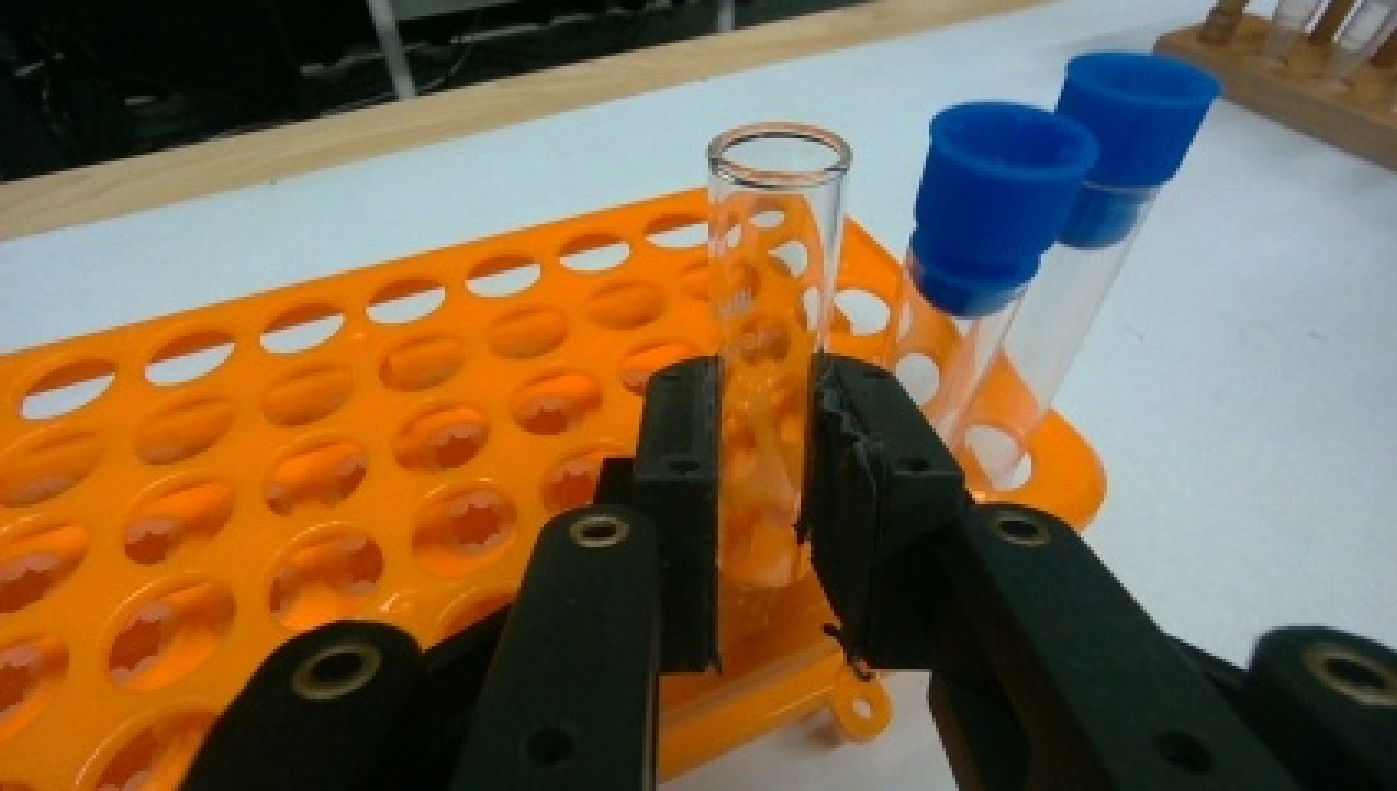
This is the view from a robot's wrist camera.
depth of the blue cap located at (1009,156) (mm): 74
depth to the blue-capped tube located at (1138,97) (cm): 8
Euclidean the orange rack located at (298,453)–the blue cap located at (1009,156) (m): 0.13
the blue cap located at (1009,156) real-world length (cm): 2
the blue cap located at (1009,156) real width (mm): 14
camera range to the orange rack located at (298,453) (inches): 5
